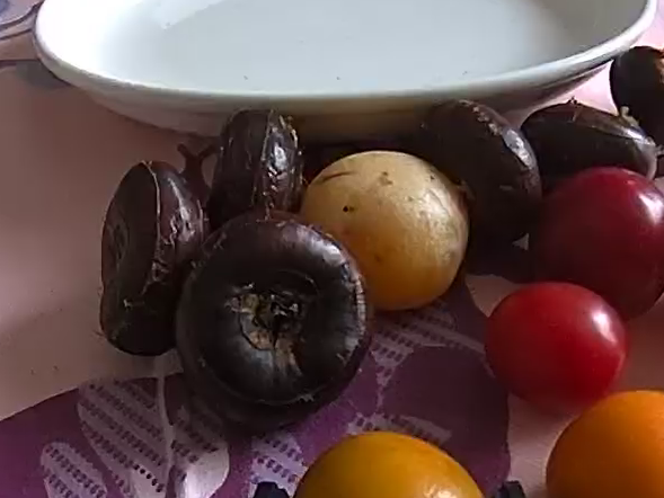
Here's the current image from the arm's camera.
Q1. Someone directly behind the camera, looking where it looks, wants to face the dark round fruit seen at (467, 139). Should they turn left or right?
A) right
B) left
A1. A

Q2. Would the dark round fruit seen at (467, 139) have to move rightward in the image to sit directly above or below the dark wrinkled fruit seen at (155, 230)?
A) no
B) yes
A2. A

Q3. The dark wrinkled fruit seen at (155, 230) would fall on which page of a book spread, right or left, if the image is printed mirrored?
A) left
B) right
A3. B

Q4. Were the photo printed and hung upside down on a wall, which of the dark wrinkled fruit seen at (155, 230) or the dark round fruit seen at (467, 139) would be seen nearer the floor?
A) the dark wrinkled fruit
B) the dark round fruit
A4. B

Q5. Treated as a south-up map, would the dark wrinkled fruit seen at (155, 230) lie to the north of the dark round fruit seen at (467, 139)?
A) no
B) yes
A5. B

